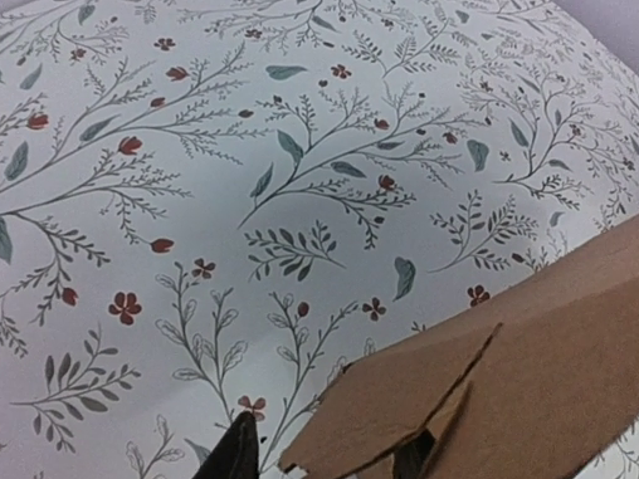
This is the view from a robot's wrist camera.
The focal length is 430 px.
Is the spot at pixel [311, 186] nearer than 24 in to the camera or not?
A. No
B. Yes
B.

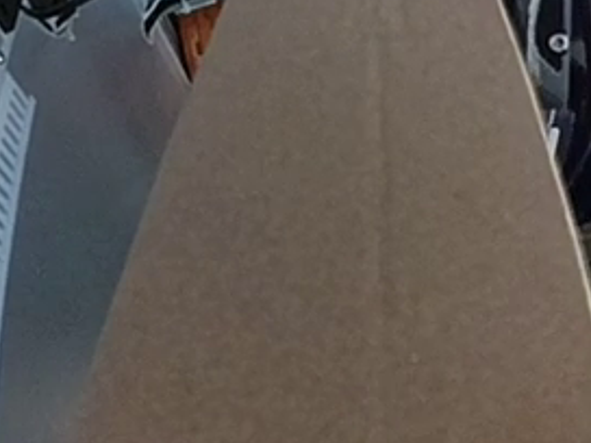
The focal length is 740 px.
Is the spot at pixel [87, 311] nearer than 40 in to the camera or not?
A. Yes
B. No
A.

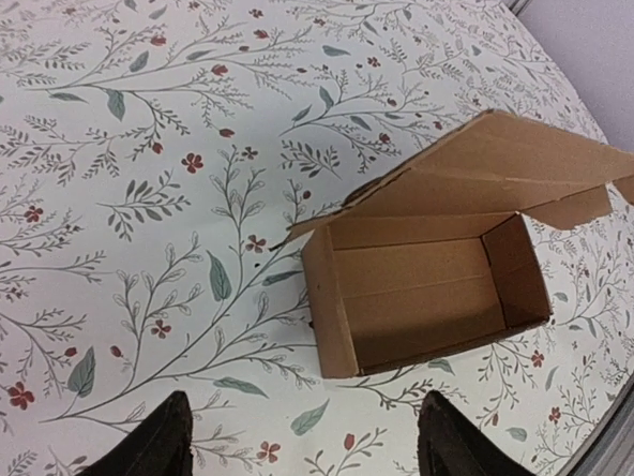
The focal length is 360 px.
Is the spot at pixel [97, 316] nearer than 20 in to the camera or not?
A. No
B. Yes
B.

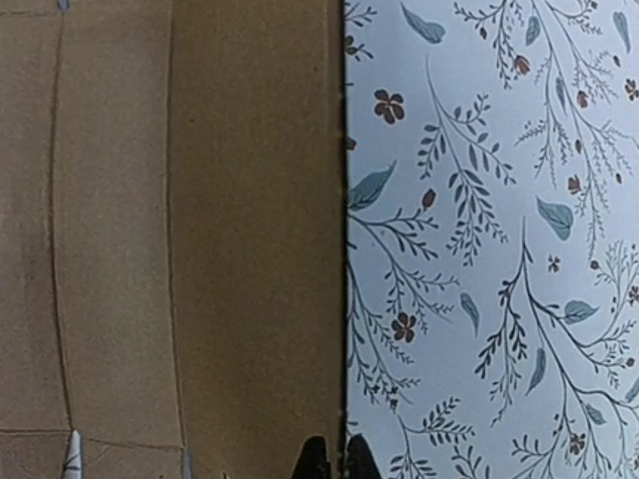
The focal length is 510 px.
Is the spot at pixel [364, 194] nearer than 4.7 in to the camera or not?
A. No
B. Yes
A.

